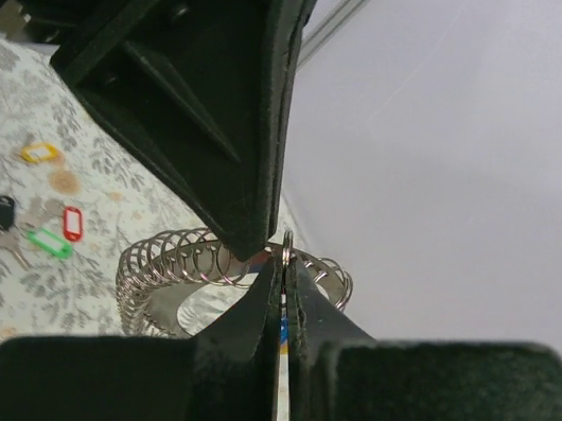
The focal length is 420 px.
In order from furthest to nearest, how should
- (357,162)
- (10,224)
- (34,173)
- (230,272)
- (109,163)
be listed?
1. (357,162)
2. (109,163)
3. (34,173)
4. (10,224)
5. (230,272)

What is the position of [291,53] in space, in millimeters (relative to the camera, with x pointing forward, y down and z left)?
(130, -49, -3)

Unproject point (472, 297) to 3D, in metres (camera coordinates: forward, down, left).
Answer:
(0.677, 0.144, -0.316)

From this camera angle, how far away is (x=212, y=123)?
12.9cm

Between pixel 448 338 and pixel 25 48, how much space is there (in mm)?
805

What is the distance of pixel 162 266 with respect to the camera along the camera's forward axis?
0.17 meters

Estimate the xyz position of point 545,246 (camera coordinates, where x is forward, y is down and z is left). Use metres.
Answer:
(0.619, 0.055, -0.402)

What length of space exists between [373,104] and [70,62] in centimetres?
76.2

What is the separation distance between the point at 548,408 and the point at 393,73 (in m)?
0.84

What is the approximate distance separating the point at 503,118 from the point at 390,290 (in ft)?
1.16

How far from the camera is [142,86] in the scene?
0.13 m

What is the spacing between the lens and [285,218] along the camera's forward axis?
0.87 metres

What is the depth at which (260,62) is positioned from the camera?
120 mm

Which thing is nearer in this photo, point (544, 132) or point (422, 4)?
point (544, 132)

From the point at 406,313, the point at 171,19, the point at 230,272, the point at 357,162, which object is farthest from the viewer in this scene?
the point at 357,162

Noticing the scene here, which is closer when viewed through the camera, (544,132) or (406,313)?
(544,132)

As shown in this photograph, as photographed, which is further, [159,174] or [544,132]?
[544,132]

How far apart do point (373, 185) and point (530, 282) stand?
0.32m

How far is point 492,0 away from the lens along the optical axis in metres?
0.69

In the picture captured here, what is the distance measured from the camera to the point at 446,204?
0.71 metres

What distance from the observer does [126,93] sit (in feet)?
0.43

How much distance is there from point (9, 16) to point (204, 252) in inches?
3.74

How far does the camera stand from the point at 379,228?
791 millimetres
